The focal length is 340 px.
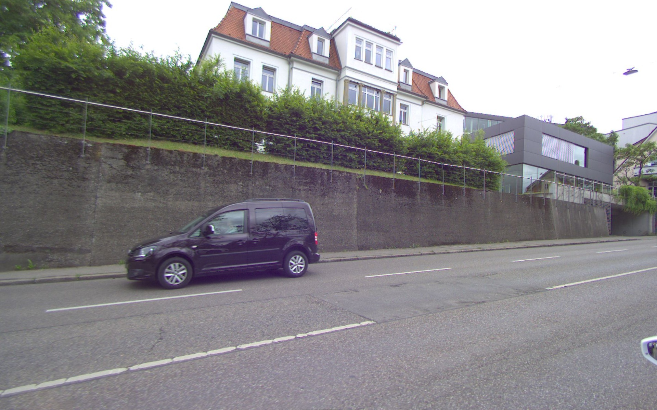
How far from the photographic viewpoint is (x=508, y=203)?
19.3 metres

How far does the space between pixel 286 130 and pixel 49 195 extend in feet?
29.4

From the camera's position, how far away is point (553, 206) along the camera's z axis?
72.2 feet

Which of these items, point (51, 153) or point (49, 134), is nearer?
point (51, 153)

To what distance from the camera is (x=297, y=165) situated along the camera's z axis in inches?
496

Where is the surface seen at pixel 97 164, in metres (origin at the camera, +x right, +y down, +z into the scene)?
(-6.54, -1.16, 9.44)

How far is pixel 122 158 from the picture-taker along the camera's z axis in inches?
384

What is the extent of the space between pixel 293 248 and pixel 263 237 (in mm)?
759

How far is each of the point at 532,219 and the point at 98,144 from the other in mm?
21826

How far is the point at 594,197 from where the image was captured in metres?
27.1

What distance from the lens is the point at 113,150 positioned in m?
9.67

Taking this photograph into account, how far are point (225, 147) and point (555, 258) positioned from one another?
1284 centimetres

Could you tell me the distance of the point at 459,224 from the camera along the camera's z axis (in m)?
16.8

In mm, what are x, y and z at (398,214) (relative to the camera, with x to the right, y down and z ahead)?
(3002, 291, 14925)

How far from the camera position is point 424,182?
16044 millimetres

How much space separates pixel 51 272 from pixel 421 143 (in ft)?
58.2

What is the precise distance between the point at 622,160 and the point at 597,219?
32.7 metres

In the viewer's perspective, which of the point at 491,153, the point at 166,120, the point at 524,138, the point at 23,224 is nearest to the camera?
the point at 23,224

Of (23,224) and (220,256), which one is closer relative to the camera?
(220,256)

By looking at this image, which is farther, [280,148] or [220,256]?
[280,148]

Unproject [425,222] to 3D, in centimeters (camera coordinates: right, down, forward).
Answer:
(442, 68, 1568)

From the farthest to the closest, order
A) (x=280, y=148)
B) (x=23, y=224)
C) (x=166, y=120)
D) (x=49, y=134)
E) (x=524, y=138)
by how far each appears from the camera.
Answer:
(x=524, y=138)
(x=280, y=148)
(x=166, y=120)
(x=49, y=134)
(x=23, y=224)

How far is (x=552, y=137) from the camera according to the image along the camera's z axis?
33594mm
